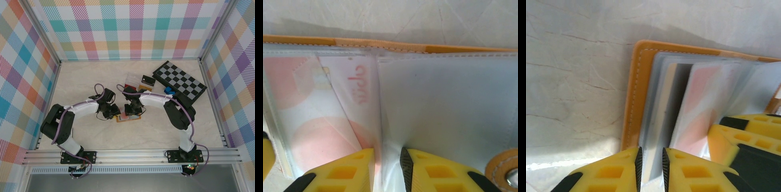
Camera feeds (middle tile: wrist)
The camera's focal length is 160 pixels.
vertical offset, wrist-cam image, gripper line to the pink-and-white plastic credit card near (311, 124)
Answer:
Up 1.4 centimetres
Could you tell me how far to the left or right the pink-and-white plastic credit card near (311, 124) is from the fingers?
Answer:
Left 5.0 centimetres
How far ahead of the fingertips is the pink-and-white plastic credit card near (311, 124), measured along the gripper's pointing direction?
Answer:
Approx. 1.1 centimetres
